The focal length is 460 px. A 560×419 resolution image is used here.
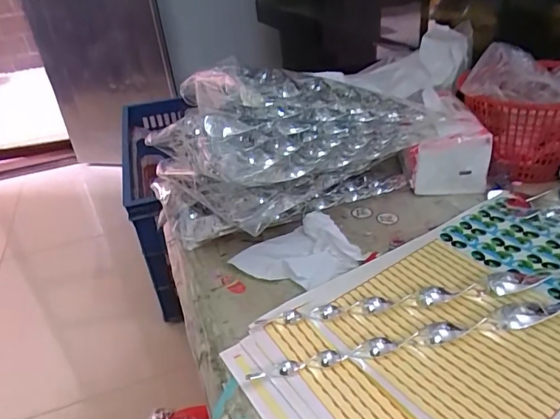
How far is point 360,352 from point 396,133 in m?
0.350

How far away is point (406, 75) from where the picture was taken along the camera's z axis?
87.7 cm

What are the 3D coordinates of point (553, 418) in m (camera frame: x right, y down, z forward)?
(0.193, 0.148, 0.325)

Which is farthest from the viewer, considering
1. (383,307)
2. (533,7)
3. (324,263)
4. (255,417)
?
(533,7)

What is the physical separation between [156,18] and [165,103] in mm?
336

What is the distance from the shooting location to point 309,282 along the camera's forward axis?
48.5 cm

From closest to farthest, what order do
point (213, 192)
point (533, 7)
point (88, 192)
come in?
point (213, 192)
point (533, 7)
point (88, 192)

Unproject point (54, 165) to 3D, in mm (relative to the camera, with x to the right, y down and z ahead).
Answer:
(-1291, -251, 2635)

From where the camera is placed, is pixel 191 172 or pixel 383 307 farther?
pixel 191 172

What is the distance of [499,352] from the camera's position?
0.382m

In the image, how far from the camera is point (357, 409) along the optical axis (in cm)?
35.1

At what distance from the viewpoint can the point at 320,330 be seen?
420 millimetres

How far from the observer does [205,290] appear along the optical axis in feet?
1.634

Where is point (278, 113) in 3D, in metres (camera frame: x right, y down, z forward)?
(-0.002, -0.116, 0.557)

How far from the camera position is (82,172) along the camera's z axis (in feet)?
8.417

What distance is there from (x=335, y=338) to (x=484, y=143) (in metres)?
0.343

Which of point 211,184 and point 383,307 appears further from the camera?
point 211,184

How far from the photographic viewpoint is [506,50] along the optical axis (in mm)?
580

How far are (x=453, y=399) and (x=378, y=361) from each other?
64 mm

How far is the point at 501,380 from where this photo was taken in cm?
36.1

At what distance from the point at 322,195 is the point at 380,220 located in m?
0.082

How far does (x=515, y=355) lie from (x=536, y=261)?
13.8 cm
